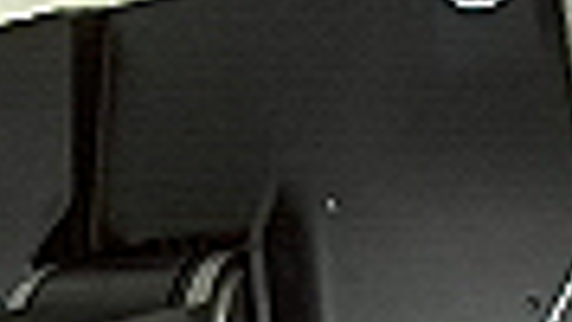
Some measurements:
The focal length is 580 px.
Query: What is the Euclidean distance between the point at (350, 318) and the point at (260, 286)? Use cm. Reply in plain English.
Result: It's about 7.1 cm.
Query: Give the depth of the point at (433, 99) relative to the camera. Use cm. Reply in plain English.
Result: It's roughly 41.7 cm from the lens.
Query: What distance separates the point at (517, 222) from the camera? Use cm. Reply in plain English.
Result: 39.2 cm or so.
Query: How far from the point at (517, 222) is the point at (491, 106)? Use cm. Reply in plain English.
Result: I get 8.3 cm.
